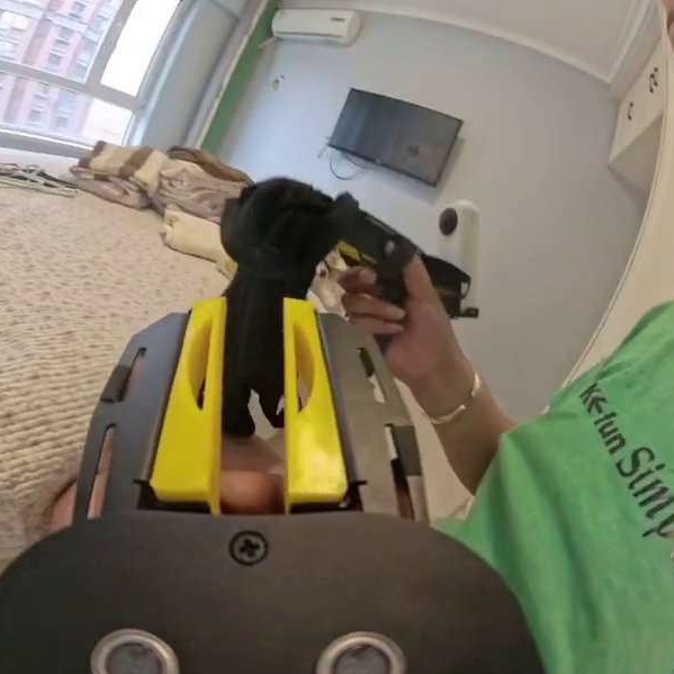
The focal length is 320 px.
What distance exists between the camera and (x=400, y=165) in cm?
228.6

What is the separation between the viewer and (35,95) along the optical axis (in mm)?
1237

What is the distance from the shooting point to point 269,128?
2620mm

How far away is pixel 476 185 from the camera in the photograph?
2184mm

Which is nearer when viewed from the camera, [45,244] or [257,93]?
[45,244]

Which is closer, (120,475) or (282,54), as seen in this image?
(120,475)

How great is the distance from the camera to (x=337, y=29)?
2030 millimetres

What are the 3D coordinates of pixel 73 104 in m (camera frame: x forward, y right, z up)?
(1.577, -2.130, 1.968)

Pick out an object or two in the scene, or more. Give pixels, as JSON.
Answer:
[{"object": "green T-shirt", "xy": [659, 469]}, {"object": "black short sleeve shirt", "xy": [277, 228]}]

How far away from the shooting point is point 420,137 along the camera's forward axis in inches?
85.31

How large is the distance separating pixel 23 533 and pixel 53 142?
9.399 feet

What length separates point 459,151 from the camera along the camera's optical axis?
2162mm

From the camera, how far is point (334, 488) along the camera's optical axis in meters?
0.067

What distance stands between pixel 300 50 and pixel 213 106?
107.4 centimetres

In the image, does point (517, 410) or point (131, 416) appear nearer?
point (131, 416)

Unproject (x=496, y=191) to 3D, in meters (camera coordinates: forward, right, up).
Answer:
(2.144, 1.255, 1.030)

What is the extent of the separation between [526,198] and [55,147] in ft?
12.204

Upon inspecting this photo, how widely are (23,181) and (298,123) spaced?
248.3 cm
